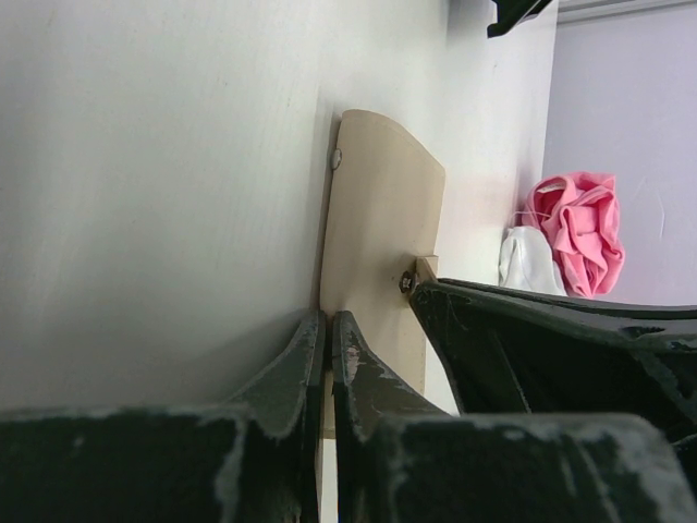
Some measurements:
**Q: distance between the point at x=278, y=365 and the point at x=227, y=201?
A: 2.2 centimeters
B: 4.1 centimeters
C: 7.8 centimeters
D: 1.1 centimeters**
B

**What is the depth value of the point at x=72, y=394?
A: 12.0 centimeters
B: 3.6 centimeters
C: 5.4 centimeters
D: 8.0 centimeters**
D

**Kindly provide the distance between the point at x=419, y=429 and the point at x=72, y=394.
A: 13.9 centimeters
B: 7.3 centimeters**
B

**What is the distance between the camera and the point at x=491, y=343?
A: 4.1 centimeters
B: 7.7 centimeters
C: 14.4 centimeters**
C

